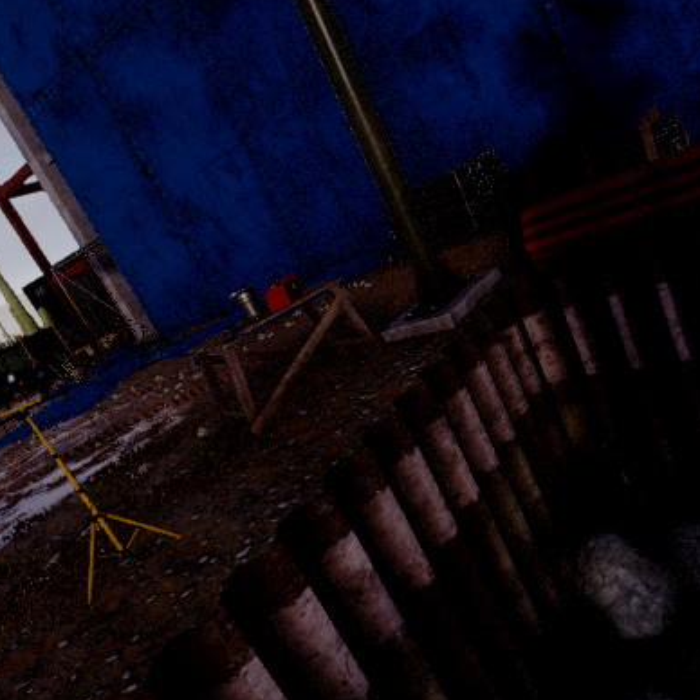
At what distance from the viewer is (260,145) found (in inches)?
596

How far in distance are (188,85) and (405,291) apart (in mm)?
9888

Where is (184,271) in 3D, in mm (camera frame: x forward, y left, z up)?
(19071, 5049, 2457)

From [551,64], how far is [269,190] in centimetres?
784

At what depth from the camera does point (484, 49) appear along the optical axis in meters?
11.1

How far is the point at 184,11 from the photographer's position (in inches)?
575

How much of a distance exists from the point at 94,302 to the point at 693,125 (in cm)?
3357

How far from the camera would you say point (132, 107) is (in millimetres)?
17030

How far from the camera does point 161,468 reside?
248 inches

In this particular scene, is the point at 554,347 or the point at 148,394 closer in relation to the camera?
the point at 554,347

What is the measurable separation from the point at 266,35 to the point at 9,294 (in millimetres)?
16606

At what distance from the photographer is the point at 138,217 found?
1910cm

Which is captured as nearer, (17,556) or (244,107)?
(17,556)

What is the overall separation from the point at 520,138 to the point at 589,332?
673cm

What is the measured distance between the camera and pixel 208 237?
17.8 metres

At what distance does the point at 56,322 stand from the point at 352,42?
3232cm

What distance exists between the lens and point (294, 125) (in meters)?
14.3

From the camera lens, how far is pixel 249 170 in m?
15.7

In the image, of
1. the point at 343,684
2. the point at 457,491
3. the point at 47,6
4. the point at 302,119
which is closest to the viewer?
the point at 343,684

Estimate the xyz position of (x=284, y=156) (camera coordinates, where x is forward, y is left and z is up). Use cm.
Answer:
(1490, 154, 485)

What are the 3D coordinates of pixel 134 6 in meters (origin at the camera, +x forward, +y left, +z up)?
(15.38, 5.24, 8.56)

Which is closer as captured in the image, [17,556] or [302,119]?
[17,556]

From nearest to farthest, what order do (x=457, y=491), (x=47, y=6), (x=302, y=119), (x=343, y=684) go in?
(x=343, y=684), (x=457, y=491), (x=302, y=119), (x=47, y=6)
